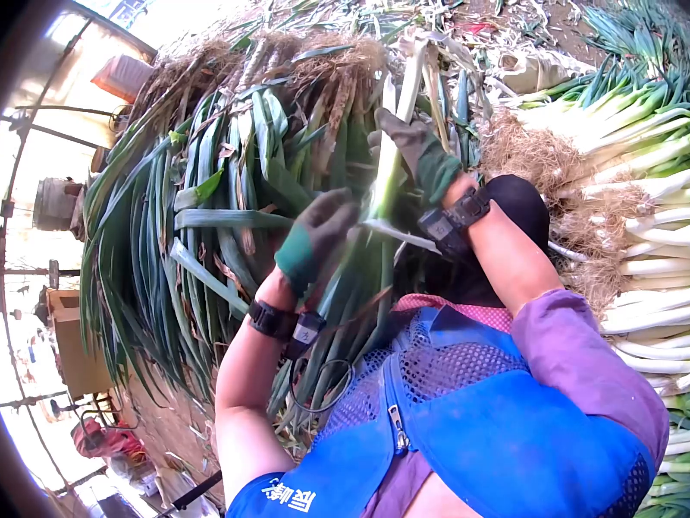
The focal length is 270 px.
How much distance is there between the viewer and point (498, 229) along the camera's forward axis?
28.4cm

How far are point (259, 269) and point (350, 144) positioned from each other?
0.391 metres

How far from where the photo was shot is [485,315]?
398mm

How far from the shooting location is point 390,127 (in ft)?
1.028

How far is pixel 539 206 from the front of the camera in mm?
346

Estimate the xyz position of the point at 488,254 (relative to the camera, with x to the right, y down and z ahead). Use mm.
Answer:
(185, -7, 309)

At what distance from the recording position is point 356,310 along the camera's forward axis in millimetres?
386

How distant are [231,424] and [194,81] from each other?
79.1 cm

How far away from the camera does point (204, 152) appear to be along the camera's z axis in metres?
0.432

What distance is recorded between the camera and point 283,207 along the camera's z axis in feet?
1.514

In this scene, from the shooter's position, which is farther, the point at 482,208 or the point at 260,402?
the point at 260,402

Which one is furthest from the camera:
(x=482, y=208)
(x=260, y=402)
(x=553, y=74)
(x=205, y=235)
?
(x=553, y=74)

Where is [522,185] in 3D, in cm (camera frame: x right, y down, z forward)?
(28.6, -12.4, 35.0)

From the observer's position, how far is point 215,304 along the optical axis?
0.442 m

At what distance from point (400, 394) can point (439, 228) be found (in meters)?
0.206

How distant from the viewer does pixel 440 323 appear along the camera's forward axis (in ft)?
0.944

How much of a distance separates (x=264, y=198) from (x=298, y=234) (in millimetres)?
159

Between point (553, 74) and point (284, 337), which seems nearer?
point (284, 337)

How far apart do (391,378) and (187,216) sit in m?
0.418

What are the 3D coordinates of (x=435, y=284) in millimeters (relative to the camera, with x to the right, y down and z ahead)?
(291, 82, 821)

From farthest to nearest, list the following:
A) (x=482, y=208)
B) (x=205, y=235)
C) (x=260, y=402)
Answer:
(x=205, y=235) > (x=260, y=402) > (x=482, y=208)

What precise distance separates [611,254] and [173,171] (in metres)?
0.882
